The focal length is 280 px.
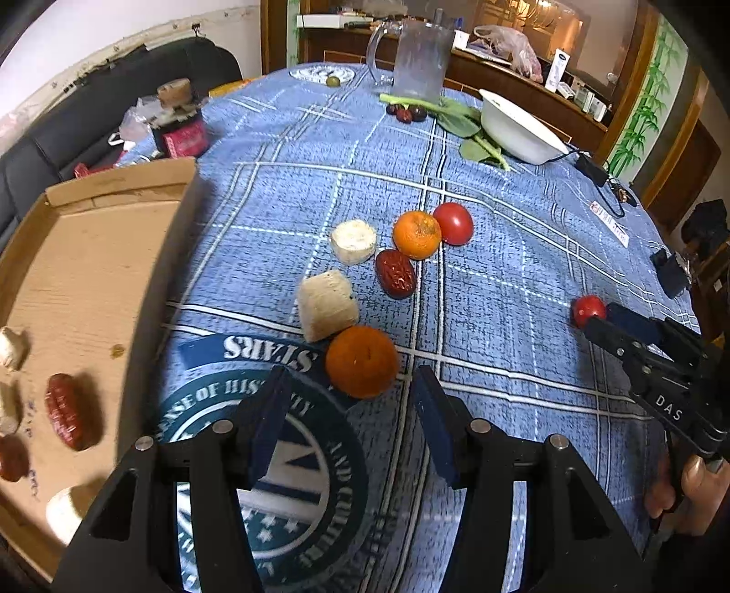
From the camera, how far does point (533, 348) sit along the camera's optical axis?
15.8 centimetres

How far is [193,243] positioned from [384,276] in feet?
0.443

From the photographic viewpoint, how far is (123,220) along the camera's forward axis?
0.568 feet

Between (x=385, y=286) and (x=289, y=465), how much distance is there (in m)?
0.109

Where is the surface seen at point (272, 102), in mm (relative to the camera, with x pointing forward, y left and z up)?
(306, 109, 269)

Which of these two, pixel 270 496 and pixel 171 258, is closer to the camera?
pixel 270 496

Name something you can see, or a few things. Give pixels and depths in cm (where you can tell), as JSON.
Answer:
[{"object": "cardboard box", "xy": [91, 256]}, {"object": "mandarin", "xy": [362, 361], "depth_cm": 12.0}, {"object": "tomato", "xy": [454, 224], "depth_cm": 18.2}, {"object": "red date", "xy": [396, 274], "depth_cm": 15.8}]

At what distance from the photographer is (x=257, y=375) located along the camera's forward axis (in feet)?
0.439

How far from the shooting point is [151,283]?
0.119 m

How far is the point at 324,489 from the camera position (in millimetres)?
108

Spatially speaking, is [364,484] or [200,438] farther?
[364,484]

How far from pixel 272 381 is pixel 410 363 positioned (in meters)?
0.076

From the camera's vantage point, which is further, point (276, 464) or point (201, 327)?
point (201, 327)

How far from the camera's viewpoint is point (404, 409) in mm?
133

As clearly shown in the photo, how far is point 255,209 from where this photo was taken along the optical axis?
198 mm

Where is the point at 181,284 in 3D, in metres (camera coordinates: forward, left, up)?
(0.158, 0.109, 0.009)

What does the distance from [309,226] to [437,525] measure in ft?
0.653

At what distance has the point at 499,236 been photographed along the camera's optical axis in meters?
0.201
